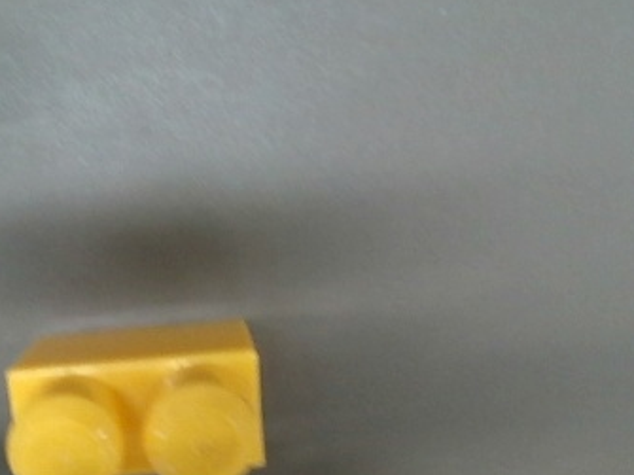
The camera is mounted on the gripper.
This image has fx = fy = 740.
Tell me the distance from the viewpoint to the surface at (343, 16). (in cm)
21.4 cm.
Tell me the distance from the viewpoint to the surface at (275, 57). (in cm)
21.1 cm.
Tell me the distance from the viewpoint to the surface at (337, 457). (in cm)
22.8 cm.
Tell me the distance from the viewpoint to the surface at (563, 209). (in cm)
23.4 cm.
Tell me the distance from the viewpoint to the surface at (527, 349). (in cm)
23.6 cm.
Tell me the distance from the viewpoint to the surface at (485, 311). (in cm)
23.2 cm.
